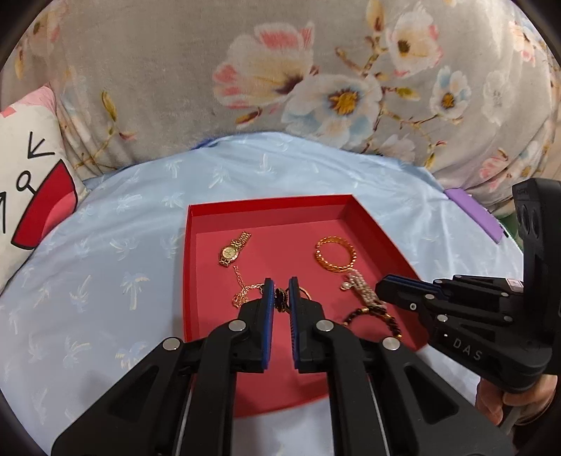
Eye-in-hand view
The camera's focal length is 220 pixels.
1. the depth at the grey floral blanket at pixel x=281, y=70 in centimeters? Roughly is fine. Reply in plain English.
Roughly 31 cm from the viewpoint.
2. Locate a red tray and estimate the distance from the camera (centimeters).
x=267, y=207, 29 cm
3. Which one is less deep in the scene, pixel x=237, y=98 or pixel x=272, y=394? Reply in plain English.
Pixel x=272, y=394 is in front.
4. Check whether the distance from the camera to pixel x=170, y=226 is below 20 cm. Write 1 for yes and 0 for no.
0
